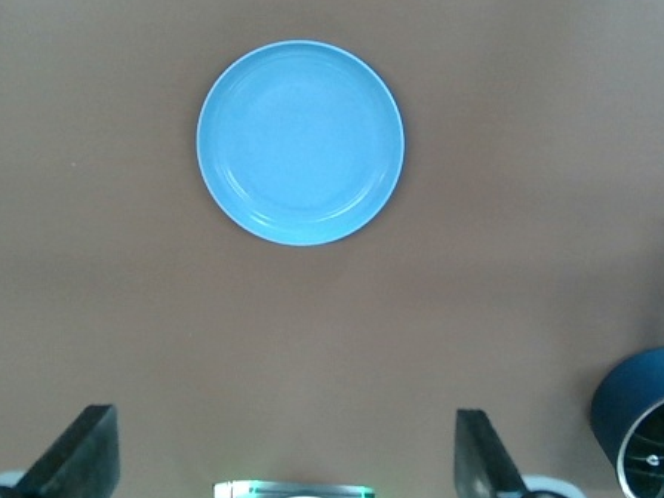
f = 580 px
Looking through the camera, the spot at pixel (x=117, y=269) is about 61.3 cm away.
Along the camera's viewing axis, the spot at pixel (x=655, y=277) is 61.0 cm out.
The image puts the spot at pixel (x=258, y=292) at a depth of 62.1 cm.
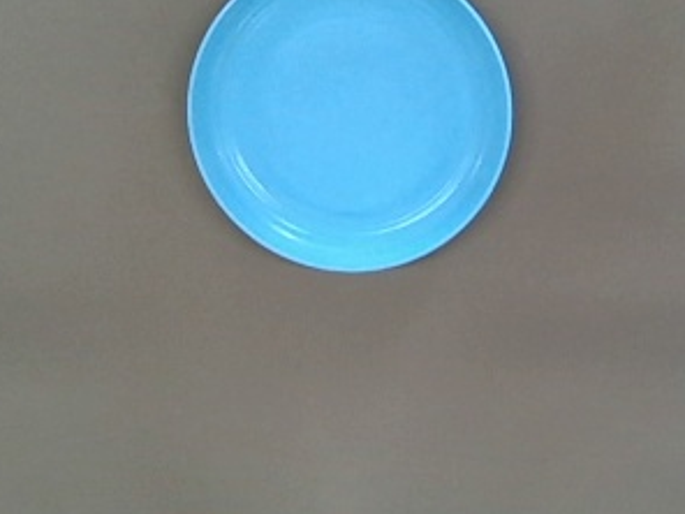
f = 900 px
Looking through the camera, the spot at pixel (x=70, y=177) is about 59.6 cm away.
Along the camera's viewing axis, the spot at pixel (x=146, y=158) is 58.9 cm out.
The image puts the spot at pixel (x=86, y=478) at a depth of 66.7 cm.
